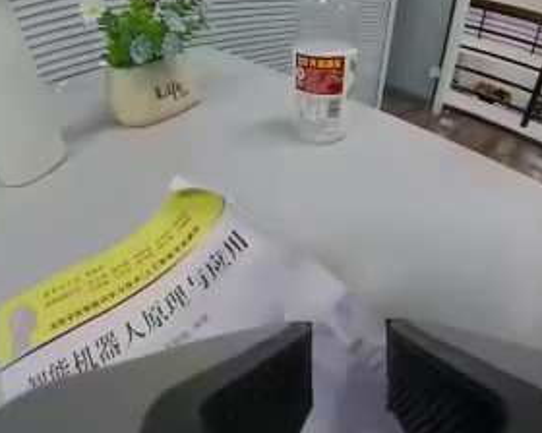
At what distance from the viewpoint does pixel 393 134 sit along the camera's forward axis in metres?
0.32

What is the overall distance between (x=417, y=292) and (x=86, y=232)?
257mm

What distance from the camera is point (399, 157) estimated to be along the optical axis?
28.2 cm

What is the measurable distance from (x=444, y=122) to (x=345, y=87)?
222.5 cm

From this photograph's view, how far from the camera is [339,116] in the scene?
0.29 m

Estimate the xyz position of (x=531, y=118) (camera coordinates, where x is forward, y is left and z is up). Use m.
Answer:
(1.770, -2.209, 0.805)

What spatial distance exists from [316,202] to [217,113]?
9.05 inches

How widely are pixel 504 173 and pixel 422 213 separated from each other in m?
0.13

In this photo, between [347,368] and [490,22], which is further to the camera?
[490,22]

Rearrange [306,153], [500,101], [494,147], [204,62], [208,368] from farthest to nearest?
[500,101]
[494,147]
[204,62]
[306,153]
[208,368]

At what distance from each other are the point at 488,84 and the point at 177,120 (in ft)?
9.54

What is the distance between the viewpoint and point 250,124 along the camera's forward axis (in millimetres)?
361

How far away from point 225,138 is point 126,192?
0.12 metres

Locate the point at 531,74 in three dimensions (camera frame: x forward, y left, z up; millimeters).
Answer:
(1697, -2233, 1223)

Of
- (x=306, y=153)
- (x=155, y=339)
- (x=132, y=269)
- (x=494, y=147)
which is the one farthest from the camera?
(x=494, y=147)

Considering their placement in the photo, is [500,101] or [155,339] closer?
[155,339]

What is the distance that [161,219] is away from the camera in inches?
8.98

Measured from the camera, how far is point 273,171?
282 mm

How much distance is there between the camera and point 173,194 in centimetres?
25.8

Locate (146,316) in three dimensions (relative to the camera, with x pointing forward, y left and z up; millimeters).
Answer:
(168, 72, -57)

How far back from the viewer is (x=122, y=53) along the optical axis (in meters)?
0.32

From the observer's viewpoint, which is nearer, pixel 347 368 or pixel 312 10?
pixel 347 368

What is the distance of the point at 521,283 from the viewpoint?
0.15 metres
